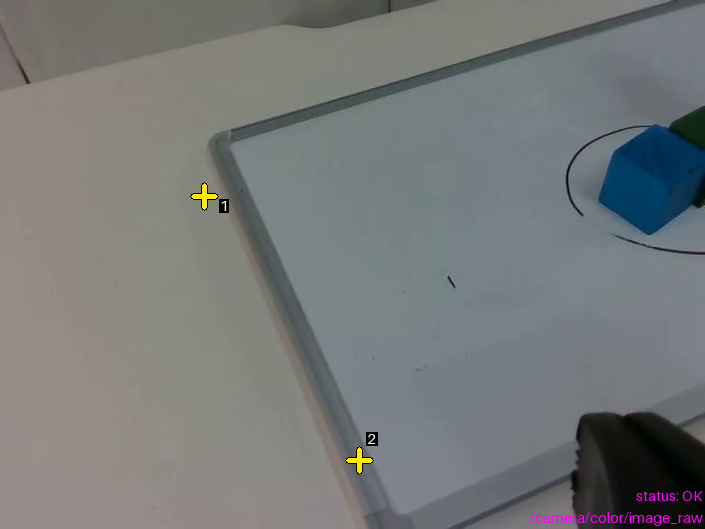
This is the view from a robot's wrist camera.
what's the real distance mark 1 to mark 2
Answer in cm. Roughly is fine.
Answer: 27 cm
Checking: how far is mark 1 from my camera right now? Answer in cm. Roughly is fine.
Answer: 56 cm
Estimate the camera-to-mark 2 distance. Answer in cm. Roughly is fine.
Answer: 41 cm
